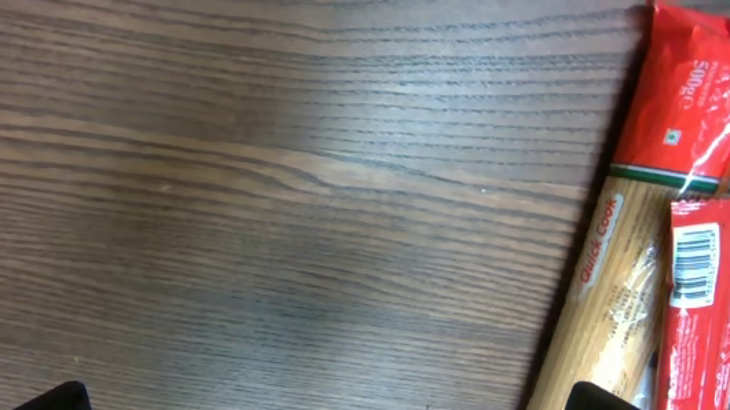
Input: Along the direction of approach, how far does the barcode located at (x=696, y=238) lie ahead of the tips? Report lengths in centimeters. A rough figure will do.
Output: Roughly 8 centimeters ahead of the tips.
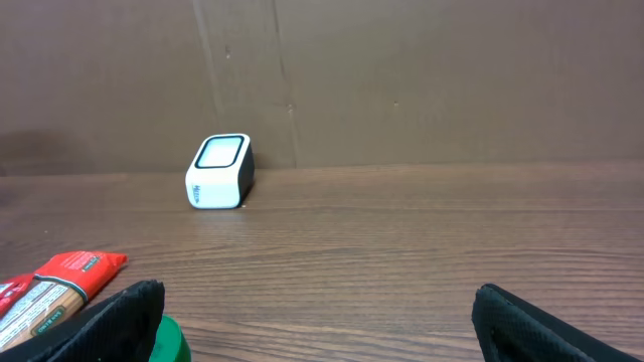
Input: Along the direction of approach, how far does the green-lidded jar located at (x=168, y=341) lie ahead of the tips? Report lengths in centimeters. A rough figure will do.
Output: Roughly 7 centimeters ahead of the tips.
